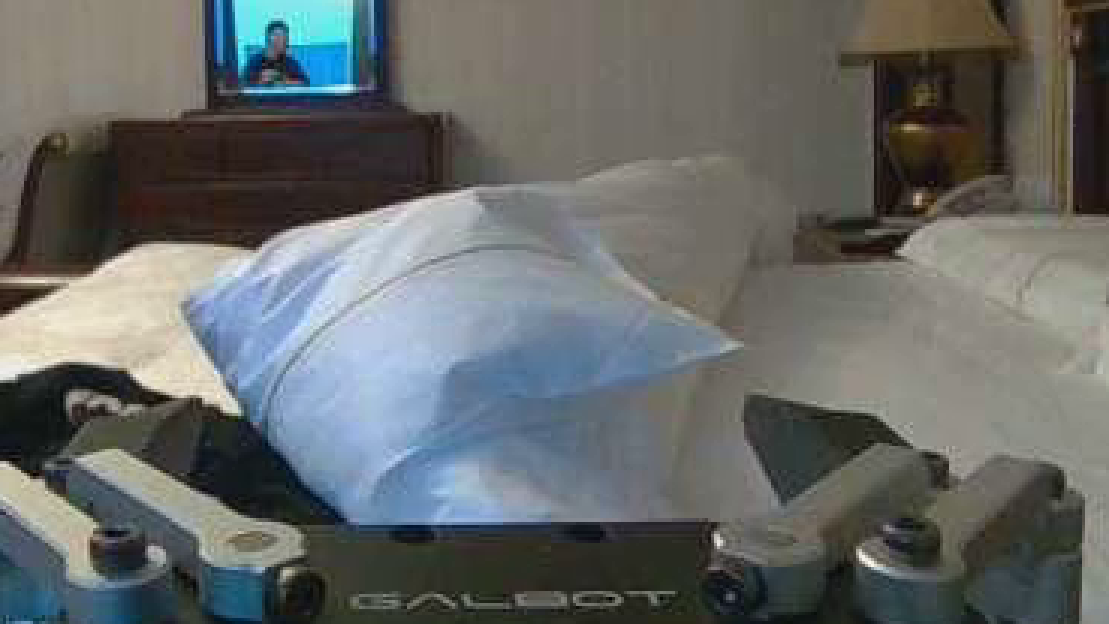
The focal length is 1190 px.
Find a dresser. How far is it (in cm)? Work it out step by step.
Location: (203, 176)
Endpoints: (114, 183), (445, 171)
Size in pixels = sqrt((445 - 114)^2 + (183 - 171)^2) = 331 px
Real size: about 111.7 cm
Depth = focal length * real size / size in pixels = 1190 * 111.7 / 331 = 401.6 cm
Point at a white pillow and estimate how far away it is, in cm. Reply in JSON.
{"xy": [450, 357], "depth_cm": 92.9}
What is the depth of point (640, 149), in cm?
428.5
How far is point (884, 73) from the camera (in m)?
4.065
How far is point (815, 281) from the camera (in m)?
2.198
